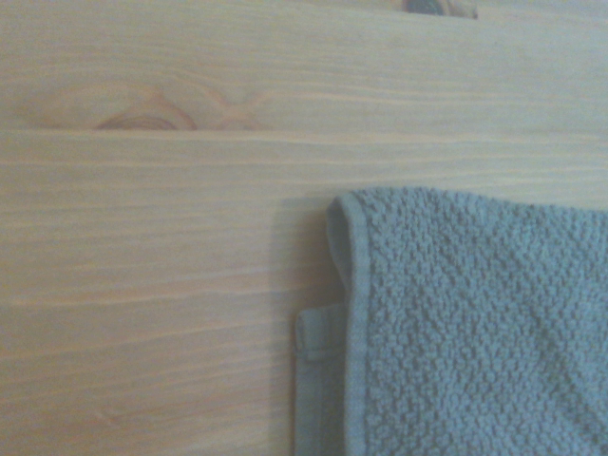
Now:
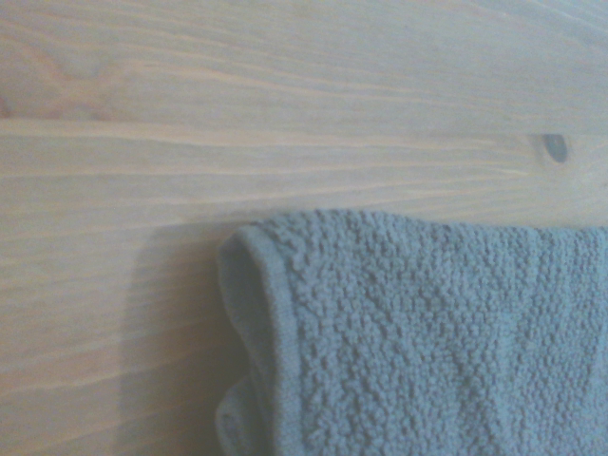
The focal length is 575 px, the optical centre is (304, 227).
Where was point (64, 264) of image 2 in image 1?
[227, 219]
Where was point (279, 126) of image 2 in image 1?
[378, 128]
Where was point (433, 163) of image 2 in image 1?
[527, 153]
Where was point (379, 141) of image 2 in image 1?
[470, 136]
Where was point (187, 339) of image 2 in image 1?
[309, 275]
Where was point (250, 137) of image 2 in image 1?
[354, 136]
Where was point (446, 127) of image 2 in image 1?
[540, 123]
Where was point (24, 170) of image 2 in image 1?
[204, 161]
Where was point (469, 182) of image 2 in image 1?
[568, 169]
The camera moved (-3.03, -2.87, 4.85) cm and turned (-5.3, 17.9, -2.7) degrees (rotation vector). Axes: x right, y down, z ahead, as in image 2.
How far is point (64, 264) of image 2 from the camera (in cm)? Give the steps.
Same point in image 1: (227, 219)
Lens distortion: small
Corrected for the turn = (227, 219) rotated by (5.3, -17.9, 2.7) degrees = (30, 153)
Disparity in y = 153 - 264 = -111 px
Pixels from centre = 153 - 227 = -74 px
Depth = (focal length · move down - pixels from centre · move ahead) / disparity = (575 · (-2.87) - (-74) · 4.85) / (-111) = (-1650.25 - (-358.9)) / (-111) = -1291.35 / (-111) = 11.6 cm
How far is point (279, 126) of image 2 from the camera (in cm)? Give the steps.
Same point in image 1: (378, 128)
Lens distortion: small
Corrected for the turn = (378, 128) rotated by (5.3, -17.9, 2.7) degrees = (202, 70)
Disparity in x = 202 - 279 = -77 px
Pixels from centre = 202 - 304 = -102 px
Depth = (focal length · move right - pixels from centre · move ahead) / disparity = (575 · (-3.03) - (-102) · 4.85) / (-77) = (-1742.25 - (-494.7)) / (-77) = -1247.55 / (-77) = 16.2 cm
